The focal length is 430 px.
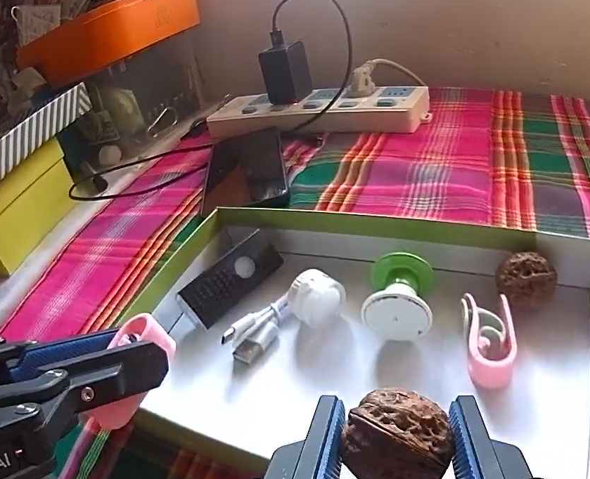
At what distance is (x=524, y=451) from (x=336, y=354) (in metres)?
0.10

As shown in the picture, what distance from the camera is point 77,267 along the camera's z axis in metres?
0.37

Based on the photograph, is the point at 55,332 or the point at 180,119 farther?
the point at 180,119

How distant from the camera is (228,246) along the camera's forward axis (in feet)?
1.00

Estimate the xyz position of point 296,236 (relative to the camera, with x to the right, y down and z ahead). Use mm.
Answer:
(1, -2, 275)

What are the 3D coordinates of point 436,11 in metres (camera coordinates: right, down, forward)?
(0.159, -0.295, 0.471)

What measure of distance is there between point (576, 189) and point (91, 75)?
56.7 centimetres

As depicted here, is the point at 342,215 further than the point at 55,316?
No

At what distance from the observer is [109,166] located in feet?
1.85

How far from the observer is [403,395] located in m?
0.10

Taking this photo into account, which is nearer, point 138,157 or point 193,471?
point 193,471

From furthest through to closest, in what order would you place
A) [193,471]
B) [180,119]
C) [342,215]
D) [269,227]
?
[180,119] > [269,227] > [342,215] > [193,471]

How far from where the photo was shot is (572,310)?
0.19 meters

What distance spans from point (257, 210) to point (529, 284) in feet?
0.56

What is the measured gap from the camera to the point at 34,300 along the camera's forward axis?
350 mm

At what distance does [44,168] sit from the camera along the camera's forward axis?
453 millimetres

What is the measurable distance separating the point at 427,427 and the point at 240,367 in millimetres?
141

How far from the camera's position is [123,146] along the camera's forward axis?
0.57 metres

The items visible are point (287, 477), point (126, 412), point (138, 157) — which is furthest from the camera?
point (138, 157)

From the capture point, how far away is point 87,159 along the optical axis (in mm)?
595

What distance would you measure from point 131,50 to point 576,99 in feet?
1.77

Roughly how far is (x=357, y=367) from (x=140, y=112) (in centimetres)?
50.3

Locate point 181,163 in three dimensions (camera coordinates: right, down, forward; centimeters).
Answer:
(-13.4, -8.9, 48.6)
